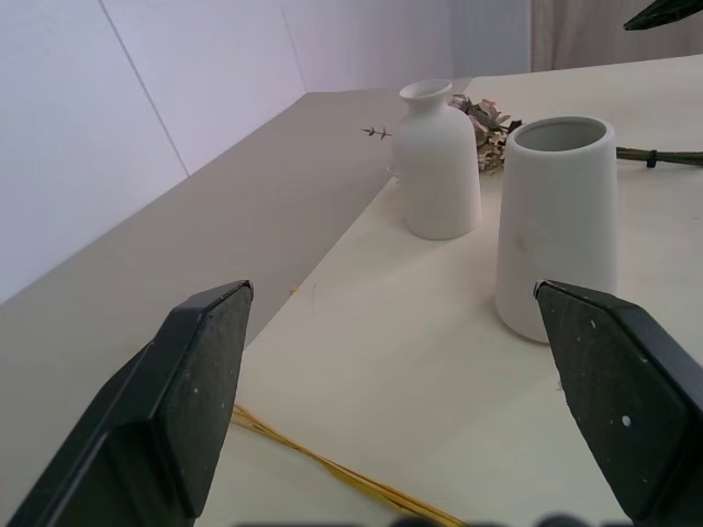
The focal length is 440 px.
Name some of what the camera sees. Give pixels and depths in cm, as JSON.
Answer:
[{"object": "straw stems", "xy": [328, 467], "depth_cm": 25.9}]

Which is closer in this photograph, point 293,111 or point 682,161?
point 682,161

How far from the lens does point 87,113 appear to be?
582mm

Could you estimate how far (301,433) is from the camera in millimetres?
285

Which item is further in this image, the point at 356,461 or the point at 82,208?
the point at 82,208

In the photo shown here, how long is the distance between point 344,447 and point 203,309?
0.221 meters

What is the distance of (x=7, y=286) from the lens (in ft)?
1.732

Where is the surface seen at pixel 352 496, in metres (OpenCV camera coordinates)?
(0.000, 0.132, 0.245)

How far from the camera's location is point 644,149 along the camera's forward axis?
460mm

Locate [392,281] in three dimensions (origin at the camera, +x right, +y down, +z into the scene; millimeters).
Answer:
(37, 14, 385)

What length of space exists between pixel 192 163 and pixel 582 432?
75.8 centimetres

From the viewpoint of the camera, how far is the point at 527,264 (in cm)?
26.3

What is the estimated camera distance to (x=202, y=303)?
3.21 inches

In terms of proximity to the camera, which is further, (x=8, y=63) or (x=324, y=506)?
(x=8, y=63)

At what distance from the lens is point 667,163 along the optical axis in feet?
1.410

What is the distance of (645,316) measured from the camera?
2.86 inches

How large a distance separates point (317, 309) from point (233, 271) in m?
0.129

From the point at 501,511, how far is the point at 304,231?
13.62 inches
